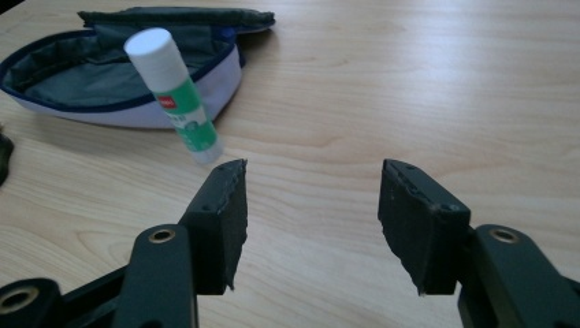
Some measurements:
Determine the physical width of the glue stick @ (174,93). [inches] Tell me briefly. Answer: The glue stick @ (174,93) is approximately 1 inch in width.
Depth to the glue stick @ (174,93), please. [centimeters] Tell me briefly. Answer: The glue stick @ (174,93) has a depth from the camera of 18 centimeters.
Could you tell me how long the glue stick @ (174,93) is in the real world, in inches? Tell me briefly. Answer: The estimated length of the glue stick @ (174,93) is 4 inches.
